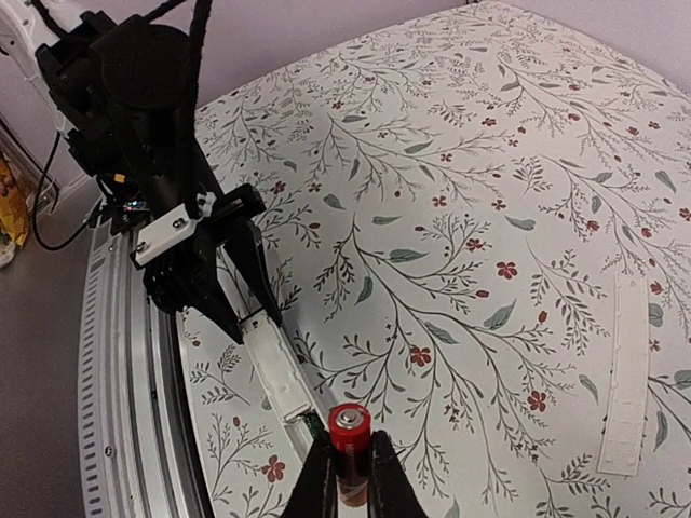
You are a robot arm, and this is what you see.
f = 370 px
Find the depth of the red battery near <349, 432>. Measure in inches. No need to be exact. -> Somewhere near 3 inches.
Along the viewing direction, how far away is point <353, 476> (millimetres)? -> 87 millimetres.
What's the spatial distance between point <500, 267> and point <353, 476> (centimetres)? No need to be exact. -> roughly 22 centimetres
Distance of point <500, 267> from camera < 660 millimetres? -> yes
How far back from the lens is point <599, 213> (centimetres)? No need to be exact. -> 27 centimetres or so.
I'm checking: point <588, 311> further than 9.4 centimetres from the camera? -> yes
